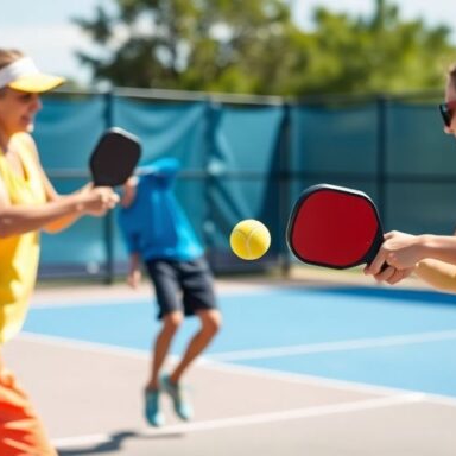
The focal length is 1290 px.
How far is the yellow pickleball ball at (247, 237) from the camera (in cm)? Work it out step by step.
Opposite edges: (229, 239), (271, 239)
Real span ≈ 11.0 cm
Span in the image = 271 − 229 = 42 px
Depth = focal length × real span ÷ span in the image = 1290 × 11.0 ÷ 42 = 337.9 cm
